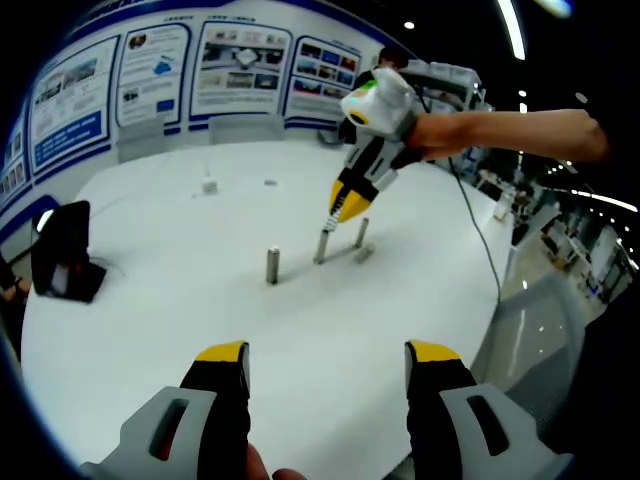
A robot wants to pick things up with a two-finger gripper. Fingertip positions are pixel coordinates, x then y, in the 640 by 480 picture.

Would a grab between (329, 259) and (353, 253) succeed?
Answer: No

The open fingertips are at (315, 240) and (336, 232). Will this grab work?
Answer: Yes

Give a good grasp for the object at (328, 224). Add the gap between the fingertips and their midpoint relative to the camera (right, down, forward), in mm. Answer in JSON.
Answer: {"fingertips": [[313, 233], [339, 240]], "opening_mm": 39, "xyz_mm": [4, -12, 301]}

